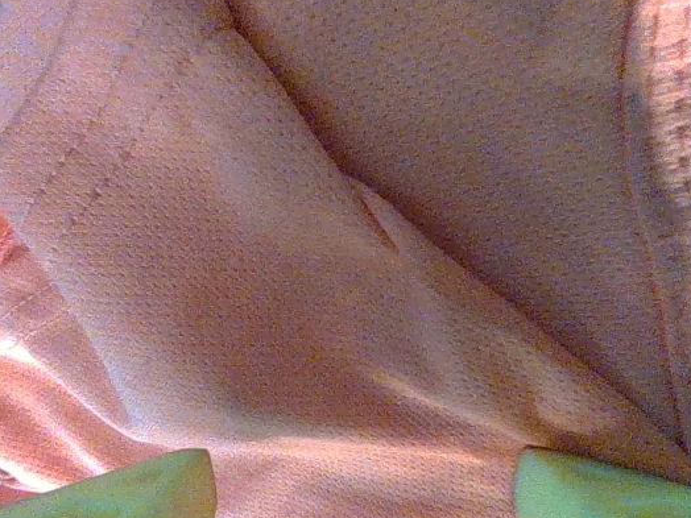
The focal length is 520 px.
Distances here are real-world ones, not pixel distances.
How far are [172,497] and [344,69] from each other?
0.07 metres

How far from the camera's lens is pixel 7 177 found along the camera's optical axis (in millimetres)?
87

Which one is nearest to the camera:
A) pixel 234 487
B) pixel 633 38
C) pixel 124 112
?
pixel 633 38

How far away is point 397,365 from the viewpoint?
8.4 centimetres

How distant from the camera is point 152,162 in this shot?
83 mm

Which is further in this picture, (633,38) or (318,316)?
(318,316)

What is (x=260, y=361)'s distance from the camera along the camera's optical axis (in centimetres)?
8.9

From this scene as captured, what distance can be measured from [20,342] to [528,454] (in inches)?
4.51

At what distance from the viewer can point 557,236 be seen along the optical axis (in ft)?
0.24

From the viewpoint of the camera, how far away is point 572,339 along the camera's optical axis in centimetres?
7.4

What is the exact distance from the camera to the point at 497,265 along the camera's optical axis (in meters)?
0.08

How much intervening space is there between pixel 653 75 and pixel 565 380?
4.2 centimetres

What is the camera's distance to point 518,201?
7.3 centimetres

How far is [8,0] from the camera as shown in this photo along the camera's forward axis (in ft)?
0.34

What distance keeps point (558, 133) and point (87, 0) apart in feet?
0.24

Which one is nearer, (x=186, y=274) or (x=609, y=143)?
(x=609, y=143)

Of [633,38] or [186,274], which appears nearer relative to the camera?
[633,38]

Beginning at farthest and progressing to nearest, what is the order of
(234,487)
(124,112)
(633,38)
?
(234,487) → (124,112) → (633,38)

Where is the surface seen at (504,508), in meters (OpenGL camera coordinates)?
(0.028, -0.044, -0.089)

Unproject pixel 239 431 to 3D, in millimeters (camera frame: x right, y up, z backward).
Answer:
(-19, -31, -93)

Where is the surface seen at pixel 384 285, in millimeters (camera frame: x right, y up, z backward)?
(6, -4, -81)

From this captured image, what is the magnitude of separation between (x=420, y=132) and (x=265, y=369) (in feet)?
0.15
